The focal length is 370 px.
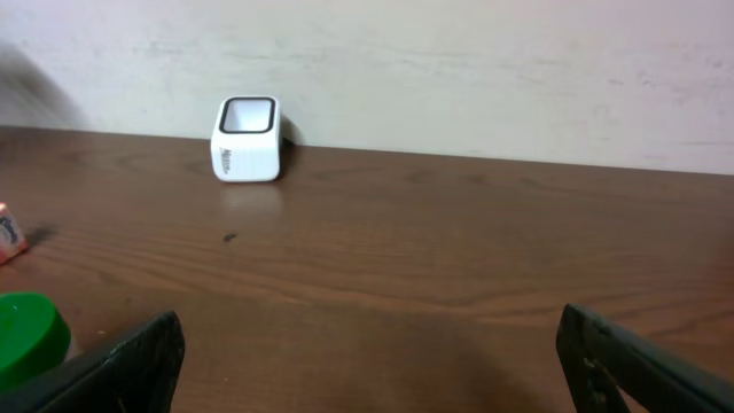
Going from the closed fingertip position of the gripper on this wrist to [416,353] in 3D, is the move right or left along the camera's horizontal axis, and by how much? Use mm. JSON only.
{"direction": "right", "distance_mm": 40}

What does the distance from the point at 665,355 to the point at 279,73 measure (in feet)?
1.895

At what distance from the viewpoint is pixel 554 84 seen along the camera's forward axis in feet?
1.722

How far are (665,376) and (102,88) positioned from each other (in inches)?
30.16

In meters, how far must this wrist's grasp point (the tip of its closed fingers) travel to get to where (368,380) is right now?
0.187

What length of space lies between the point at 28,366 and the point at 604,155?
2.232 feet

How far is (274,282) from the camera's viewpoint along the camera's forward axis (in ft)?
1.121

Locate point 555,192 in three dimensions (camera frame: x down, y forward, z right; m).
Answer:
(-0.017, 0.501, 0.260)

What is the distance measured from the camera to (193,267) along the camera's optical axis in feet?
1.170

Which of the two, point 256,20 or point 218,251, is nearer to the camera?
point 218,251

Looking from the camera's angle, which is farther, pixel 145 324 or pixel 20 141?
pixel 20 141

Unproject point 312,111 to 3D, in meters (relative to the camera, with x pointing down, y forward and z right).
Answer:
(-0.148, 0.590, -0.081)

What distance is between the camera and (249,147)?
477mm

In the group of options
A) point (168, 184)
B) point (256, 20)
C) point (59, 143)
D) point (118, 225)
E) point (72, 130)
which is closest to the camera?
point (118, 225)

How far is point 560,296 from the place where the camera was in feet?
1.092

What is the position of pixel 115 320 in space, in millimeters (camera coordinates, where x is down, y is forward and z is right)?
(94, 300, -202)

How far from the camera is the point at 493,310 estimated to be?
0.318 m

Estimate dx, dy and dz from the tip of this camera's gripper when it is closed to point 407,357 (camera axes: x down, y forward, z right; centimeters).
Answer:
(7.9, 18.2, 3.3)

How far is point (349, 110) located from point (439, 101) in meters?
0.139

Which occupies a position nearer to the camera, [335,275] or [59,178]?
[335,275]

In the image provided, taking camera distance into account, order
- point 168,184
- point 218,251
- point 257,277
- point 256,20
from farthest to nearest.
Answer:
point 256,20 → point 168,184 → point 218,251 → point 257,277

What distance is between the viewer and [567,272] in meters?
0.362

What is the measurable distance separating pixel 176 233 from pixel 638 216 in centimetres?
54.5

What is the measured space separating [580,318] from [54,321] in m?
0.251

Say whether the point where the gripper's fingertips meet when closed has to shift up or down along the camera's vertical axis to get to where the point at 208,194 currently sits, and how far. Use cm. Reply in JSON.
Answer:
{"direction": "up", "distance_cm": 4.8}

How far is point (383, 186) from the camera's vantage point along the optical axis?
0.503 meters

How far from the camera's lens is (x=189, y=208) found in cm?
44.7
